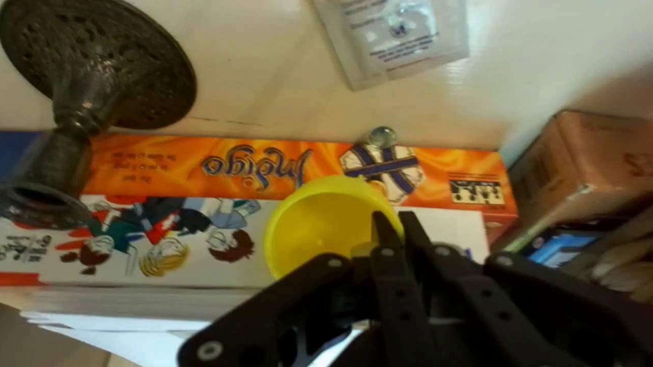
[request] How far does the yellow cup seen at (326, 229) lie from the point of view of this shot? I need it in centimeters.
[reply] 18.6 cm
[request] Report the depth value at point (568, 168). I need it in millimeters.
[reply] 212 mm
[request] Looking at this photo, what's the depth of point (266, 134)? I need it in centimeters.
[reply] 24.4 cm
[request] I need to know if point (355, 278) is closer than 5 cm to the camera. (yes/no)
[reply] no
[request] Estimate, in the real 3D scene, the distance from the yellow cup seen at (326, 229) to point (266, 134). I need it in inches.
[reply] 3.5 in
